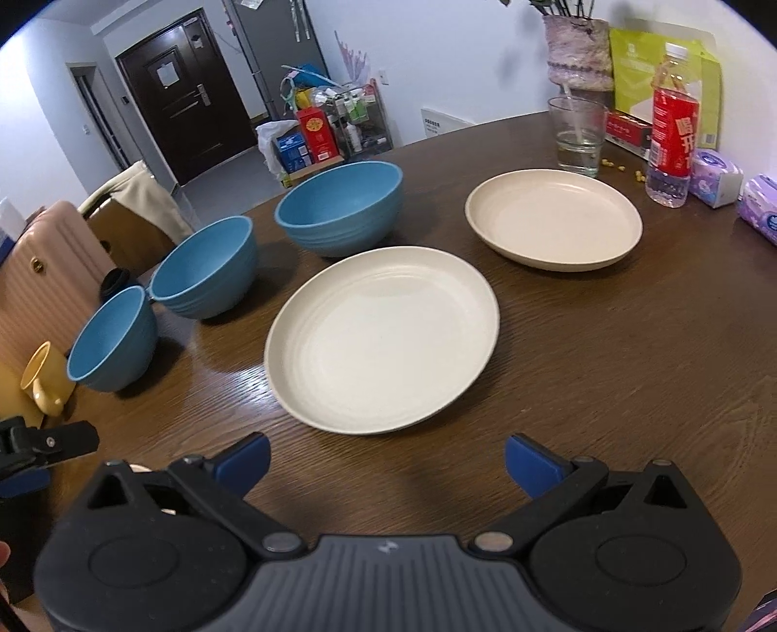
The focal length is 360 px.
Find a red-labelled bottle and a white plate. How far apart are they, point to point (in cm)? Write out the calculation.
Red-labelled bottle: pixel (662, 169), depth: about 31.4 cm
White plate: pixel (389, 332), depth: about 31.3 cm
Gap in the image plane: about 40.2 cm
Depth gap = 31.4 - 31.3 = 0.1 cm
Straight-line distance = sqrt(gap in the image plane^2 + depth gap^2) = sqrt(40.2^2 + 0.1^2) = 40.2 cm
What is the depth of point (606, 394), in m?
0.232
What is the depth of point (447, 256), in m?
0.321
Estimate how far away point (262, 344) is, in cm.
35.0
